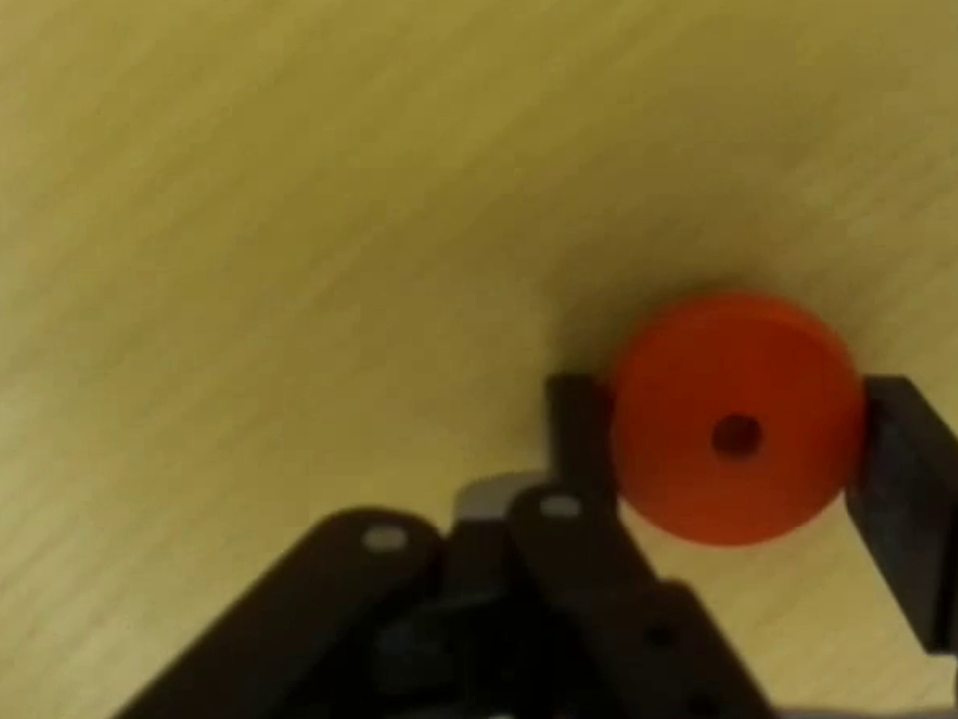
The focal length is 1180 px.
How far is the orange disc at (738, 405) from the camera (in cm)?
16.9
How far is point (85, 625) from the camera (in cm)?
18.3
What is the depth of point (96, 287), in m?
0.166
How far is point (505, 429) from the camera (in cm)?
17.6
